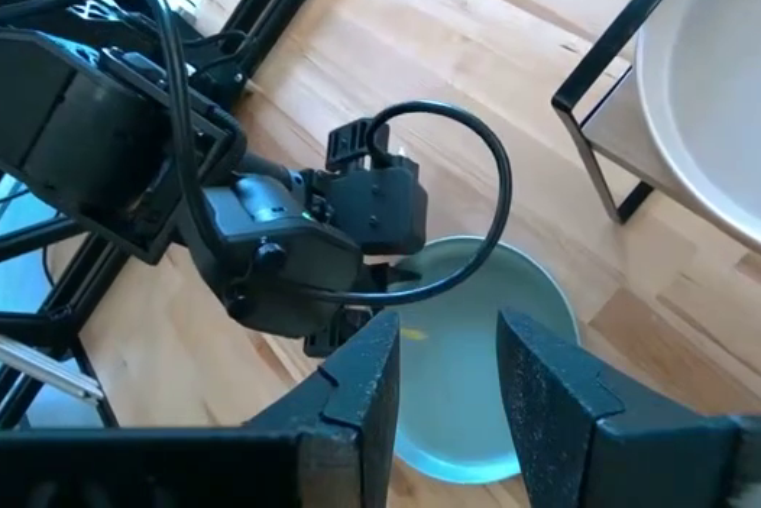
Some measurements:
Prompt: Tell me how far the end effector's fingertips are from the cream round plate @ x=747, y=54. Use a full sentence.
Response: The gap from the gripper tips to the cream round plate @ x=747, y=54 is around 192 millimetres.

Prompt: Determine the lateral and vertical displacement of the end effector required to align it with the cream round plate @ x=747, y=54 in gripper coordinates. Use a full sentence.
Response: Move the gripper 135 millimetres to the right and 64 millimetres up.

